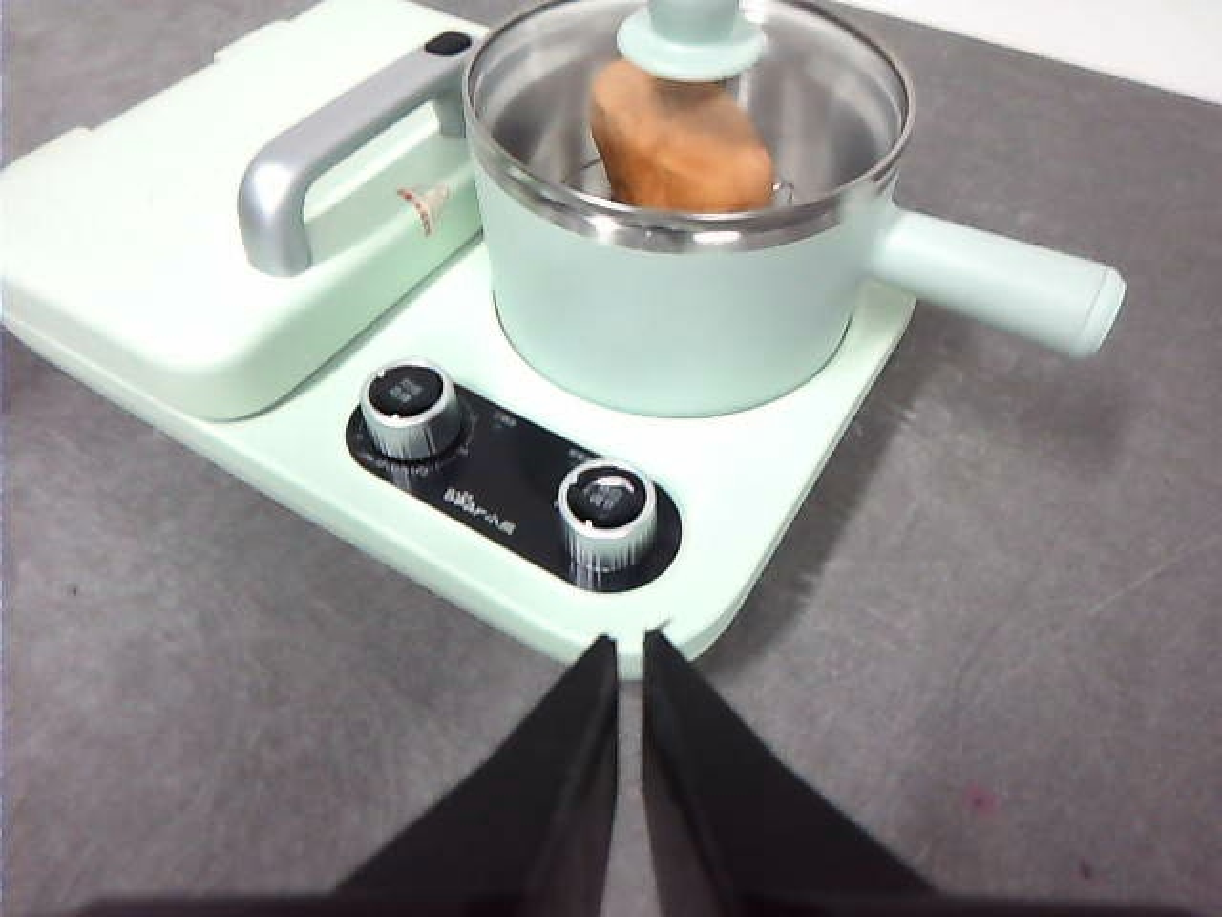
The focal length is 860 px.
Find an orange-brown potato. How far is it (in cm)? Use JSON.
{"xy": [680, 148], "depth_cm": 30.5}
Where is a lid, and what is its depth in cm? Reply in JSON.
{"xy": [825, 94], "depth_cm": 33.8}
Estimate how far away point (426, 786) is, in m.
0.299
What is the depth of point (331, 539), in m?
0.360
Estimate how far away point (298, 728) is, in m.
0.310
